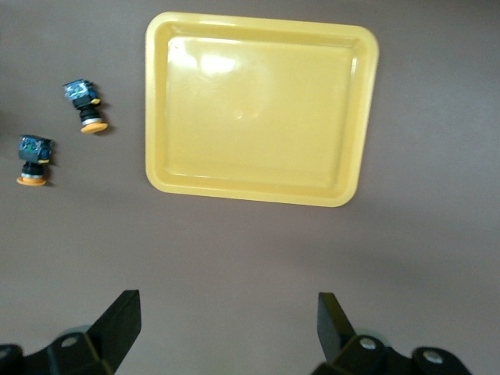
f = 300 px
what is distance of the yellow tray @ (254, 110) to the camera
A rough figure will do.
~48 cm
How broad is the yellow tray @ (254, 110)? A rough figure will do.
~34 cm
